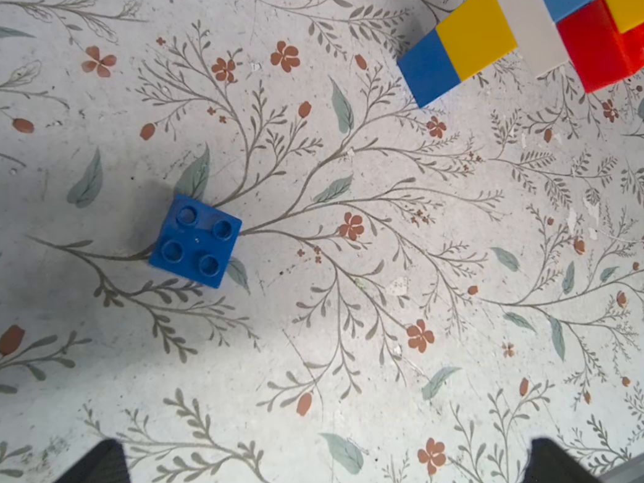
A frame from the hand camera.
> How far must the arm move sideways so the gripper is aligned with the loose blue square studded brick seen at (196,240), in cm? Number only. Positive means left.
5.5
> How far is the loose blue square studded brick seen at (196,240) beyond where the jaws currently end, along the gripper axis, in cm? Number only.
9.7
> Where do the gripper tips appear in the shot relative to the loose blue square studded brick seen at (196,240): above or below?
below
